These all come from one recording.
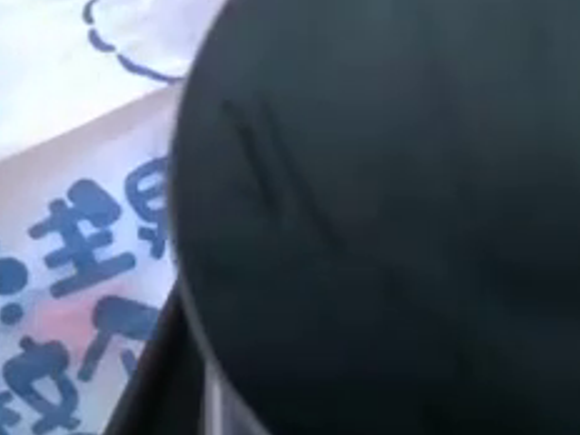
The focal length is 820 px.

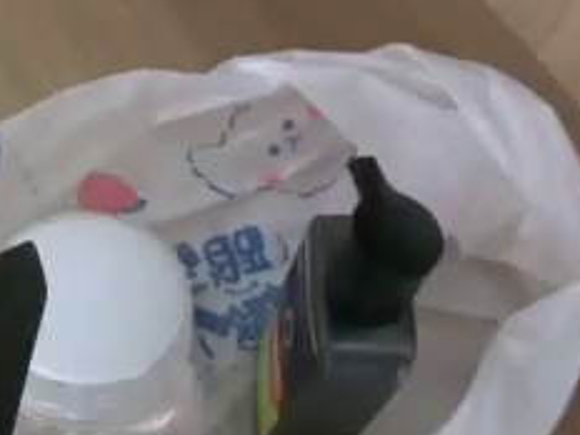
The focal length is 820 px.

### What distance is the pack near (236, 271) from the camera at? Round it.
Approximately 15 in

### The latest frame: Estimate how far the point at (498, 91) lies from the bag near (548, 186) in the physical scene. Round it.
Approximately 2 in

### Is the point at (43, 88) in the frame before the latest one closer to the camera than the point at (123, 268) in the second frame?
No

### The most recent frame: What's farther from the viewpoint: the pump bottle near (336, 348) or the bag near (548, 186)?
The bag

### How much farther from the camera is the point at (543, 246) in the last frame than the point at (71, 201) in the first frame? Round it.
6 in

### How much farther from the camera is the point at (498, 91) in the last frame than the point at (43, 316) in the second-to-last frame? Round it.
6 in

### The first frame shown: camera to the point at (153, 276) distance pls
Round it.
Approximately 8 in

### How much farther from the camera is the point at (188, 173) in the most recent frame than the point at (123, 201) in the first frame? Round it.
7 in

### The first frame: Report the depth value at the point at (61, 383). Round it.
Approximately 7 in

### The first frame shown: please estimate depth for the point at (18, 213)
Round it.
Approximately 8 in

